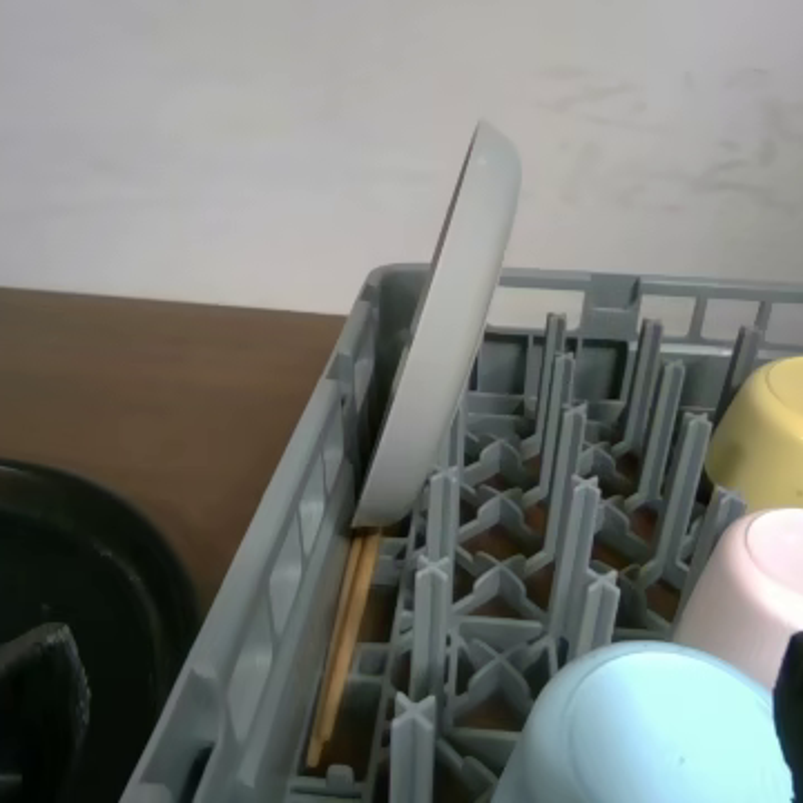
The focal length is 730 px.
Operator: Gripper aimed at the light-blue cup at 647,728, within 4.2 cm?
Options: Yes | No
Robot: No
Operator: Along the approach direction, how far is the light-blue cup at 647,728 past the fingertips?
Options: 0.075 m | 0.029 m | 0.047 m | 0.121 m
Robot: 0.029 m
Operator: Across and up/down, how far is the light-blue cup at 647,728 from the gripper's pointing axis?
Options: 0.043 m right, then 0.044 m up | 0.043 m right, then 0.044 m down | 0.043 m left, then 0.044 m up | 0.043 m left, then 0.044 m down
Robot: 0.043 m right, then 0.044 m down
